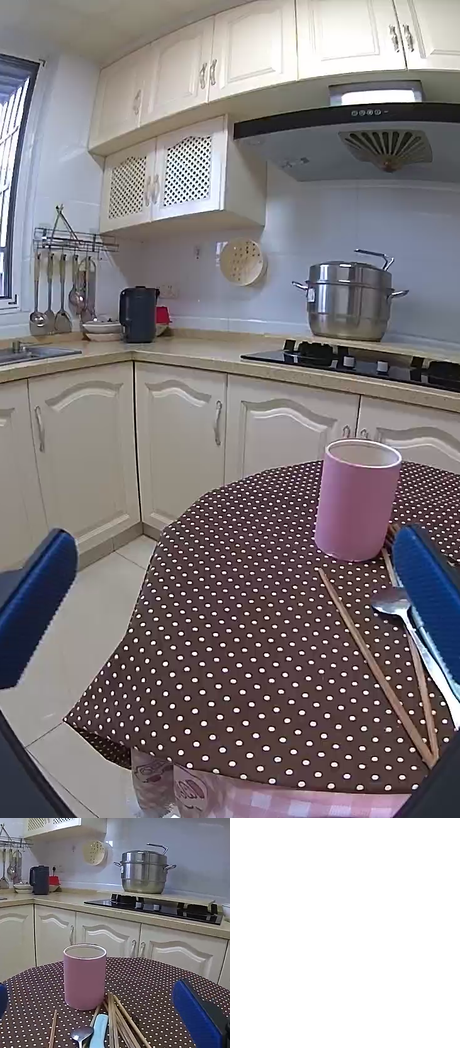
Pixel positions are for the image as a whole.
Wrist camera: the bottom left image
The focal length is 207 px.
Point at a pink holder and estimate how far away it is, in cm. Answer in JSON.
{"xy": [84, 977], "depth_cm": 35.0}
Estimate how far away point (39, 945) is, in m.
1.41
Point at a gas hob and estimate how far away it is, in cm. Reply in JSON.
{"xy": [156, 908], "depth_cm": 95.1}
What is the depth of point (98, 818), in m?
1.47
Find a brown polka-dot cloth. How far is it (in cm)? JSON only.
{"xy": [29, 1018], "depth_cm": 32.4}
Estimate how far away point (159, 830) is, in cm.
129.8
